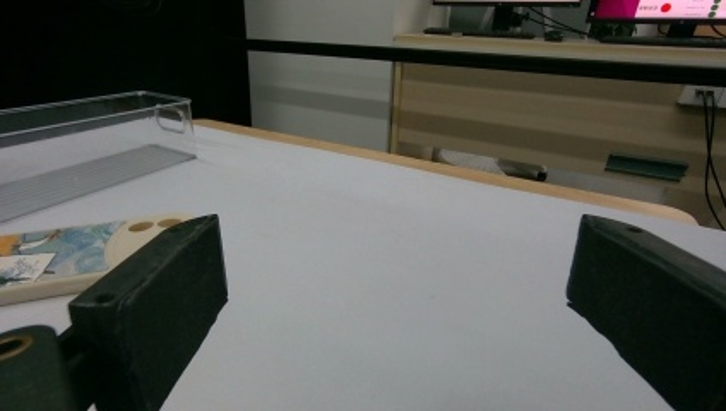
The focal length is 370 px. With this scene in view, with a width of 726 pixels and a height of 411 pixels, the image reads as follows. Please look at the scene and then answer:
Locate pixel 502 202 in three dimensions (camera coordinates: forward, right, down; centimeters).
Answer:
(38.2, 14.4, -0.2)

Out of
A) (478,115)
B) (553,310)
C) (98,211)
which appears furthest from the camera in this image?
(478,115)

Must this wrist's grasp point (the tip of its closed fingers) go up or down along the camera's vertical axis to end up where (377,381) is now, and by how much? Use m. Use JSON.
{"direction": "down", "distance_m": 0.083}

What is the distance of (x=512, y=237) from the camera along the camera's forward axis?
0.32 metres

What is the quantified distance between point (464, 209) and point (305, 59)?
1.46m

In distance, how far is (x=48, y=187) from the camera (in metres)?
0.34

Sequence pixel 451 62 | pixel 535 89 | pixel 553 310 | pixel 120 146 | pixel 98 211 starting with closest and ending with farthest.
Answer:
pixel 553 310 < pixel 98 211 < pixel 120 146 < pixel 451 62 < pixel 535 89

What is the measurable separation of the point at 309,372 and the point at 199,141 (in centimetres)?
45.4

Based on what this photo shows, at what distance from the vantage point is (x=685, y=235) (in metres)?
0.33

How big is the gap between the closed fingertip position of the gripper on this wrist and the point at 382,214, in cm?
24.0

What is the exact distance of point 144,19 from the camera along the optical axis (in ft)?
4.26

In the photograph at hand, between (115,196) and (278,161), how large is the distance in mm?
182

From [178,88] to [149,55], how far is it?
14.9 cm

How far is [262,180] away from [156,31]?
126.9 centimetres

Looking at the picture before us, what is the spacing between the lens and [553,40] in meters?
1.28

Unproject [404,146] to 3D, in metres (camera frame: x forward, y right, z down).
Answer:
(1.691, 0.194, -0.266)

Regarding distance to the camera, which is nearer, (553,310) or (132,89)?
(553,310)

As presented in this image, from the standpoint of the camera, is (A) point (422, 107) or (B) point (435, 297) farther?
(A) point (422, 107)

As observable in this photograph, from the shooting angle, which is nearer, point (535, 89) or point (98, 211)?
point (98, 211)

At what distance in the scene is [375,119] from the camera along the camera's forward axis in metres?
1.58

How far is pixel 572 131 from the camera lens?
128.9 centimetres

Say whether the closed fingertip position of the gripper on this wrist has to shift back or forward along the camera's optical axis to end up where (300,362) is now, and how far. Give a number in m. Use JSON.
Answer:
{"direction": "forward", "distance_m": 0.086}

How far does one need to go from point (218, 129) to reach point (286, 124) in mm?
1166

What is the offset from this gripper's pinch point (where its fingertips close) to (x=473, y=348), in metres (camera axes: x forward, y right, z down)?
(0.097, 0.054, 0.074)

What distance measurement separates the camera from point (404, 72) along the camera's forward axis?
148.1 centimetres

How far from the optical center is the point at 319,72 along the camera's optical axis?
5.321 ft

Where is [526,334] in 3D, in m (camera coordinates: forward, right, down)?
(0.218, 0.097, 0.076)
